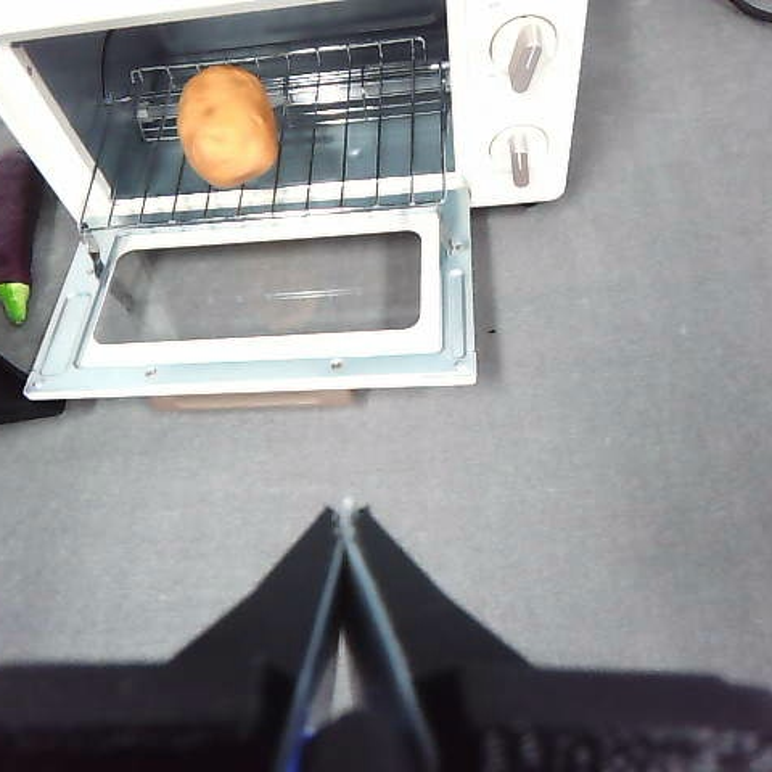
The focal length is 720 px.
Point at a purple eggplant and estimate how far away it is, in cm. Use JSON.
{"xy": [10, 217], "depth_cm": 57.0}
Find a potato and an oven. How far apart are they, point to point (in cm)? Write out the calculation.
Potato: pixel (227, 123), depth ≈ 45.0 cm
Oven: pixel (515, 97), depth ≈ 43.4 cm
Gap across the image ≈ 17.5 cm
Depth gap = 45.0 − 43.4 = 1.6 cm
Total distance = √(gap across the image² + depth gap²) = √(17.5² + 1.6²) = 17.6 cm
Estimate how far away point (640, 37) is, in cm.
61.4
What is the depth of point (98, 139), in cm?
51.2
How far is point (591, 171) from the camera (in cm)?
55.3
